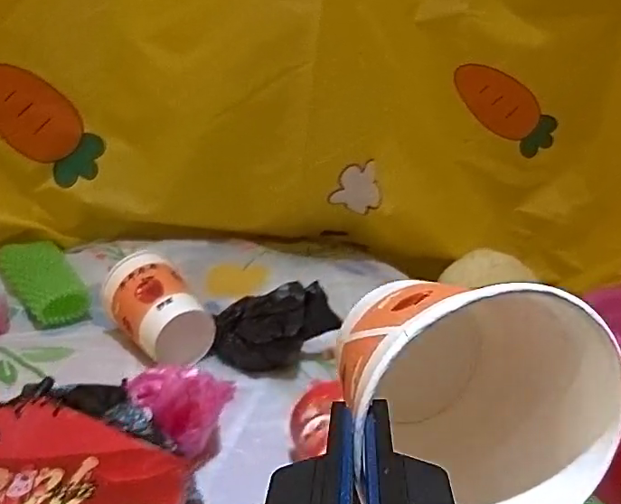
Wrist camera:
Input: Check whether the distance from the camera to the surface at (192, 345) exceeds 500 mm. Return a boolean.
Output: false
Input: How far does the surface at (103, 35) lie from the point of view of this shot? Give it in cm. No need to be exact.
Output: 50
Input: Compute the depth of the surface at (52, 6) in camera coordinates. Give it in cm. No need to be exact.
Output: 48
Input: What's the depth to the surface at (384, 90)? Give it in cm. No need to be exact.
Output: 59
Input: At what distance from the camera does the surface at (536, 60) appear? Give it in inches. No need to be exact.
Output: 26
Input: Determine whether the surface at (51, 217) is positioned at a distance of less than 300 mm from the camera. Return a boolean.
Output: false
